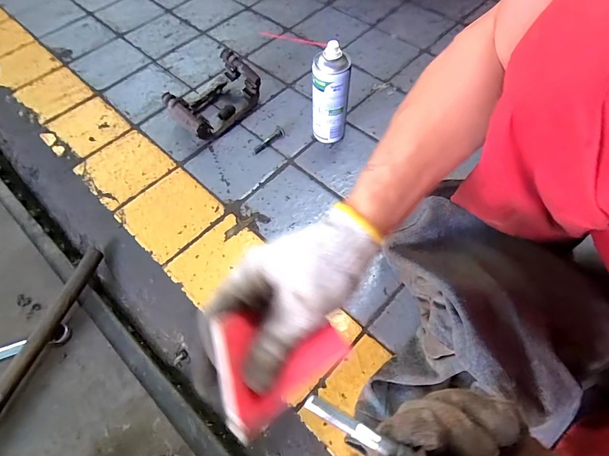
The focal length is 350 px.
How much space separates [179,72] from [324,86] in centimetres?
42.8

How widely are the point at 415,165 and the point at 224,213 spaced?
40.9cm

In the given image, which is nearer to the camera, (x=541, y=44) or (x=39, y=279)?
(x=541, y=44)

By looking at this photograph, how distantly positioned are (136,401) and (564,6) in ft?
2.056

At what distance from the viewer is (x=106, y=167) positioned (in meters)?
0.676

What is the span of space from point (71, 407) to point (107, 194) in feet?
1.172

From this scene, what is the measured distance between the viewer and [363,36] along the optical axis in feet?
2.862

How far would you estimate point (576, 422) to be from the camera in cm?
37.7

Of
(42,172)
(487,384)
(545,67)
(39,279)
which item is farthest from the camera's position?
(42,172)

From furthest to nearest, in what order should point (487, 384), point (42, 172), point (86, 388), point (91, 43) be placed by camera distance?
1. point (91, 43)
2. point (42, 172)
3. point (86, 388)
4. point (487, 384)

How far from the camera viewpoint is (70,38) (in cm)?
88.2

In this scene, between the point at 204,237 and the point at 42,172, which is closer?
the point at 204,237

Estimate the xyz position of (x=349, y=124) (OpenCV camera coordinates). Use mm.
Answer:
(92, -213, 711)

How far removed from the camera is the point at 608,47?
0.186 m

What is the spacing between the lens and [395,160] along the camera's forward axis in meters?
0.289

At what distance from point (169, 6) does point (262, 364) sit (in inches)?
42.07

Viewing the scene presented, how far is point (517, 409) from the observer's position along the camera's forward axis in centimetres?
21.0

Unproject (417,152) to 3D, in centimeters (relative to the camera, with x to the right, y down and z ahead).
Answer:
(9.6, -6.4, 29.2)

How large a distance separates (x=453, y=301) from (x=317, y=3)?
906 mm

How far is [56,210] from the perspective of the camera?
2.194 feet

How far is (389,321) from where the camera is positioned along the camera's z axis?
51.5 cm

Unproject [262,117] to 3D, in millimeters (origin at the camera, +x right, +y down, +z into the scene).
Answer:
(-90, -237, 738)

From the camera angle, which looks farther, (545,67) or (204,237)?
(204,237)
